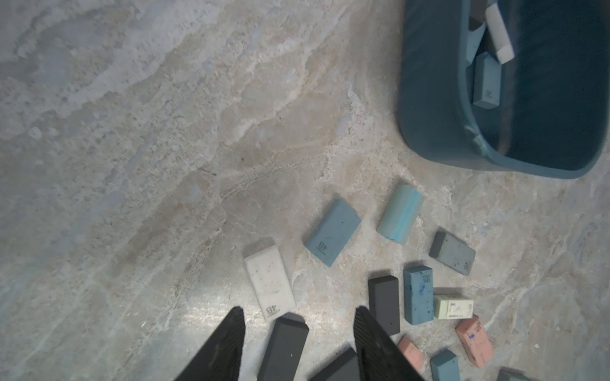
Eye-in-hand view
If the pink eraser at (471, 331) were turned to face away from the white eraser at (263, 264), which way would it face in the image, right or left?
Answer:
Right
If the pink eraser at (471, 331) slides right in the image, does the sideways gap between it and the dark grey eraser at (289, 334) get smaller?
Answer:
No
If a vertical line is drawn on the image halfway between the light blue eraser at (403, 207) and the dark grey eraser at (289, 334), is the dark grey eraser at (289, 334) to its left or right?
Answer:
Left
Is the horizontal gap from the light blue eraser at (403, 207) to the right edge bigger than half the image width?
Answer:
No
